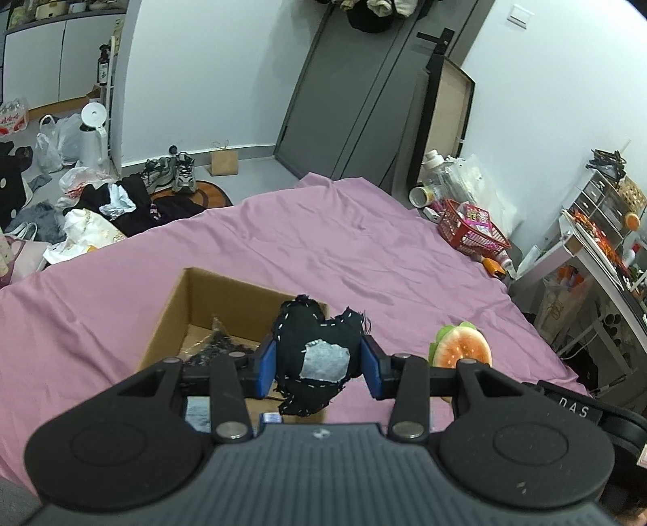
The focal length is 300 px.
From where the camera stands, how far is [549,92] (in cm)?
67.8

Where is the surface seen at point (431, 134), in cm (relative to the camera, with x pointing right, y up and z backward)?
(33.0, 40.5, -79.4)

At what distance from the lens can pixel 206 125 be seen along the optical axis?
1.243m

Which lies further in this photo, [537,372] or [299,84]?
[299,84]

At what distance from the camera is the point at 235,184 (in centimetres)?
137.7

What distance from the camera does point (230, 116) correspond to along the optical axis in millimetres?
1300

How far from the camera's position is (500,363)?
43.5 cm

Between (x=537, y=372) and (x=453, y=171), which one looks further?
(x=453, y=171)

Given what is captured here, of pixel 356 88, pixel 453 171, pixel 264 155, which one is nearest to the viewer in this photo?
pixel 453 171

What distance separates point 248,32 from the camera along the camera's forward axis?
99.3cm

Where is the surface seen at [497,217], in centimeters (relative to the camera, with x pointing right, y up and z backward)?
(57.5, 17.0, -85.3)

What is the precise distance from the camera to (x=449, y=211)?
28.11 inches

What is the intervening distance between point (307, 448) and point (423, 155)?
86.5cm

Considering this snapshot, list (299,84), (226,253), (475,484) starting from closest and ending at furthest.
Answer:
(475,484) → (226,253) → (299,84)

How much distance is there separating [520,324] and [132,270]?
0.722 m

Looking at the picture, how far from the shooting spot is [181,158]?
1.154 m

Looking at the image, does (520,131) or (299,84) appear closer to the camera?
(520,131)

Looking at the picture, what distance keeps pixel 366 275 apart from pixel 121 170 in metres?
1.179

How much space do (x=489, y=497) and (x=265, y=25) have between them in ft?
5.006

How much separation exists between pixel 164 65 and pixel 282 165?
2.983 ft

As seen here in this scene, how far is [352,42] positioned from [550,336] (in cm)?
146.9

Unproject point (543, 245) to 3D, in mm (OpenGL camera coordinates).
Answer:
(791, 85, -855)

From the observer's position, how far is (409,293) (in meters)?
0.496
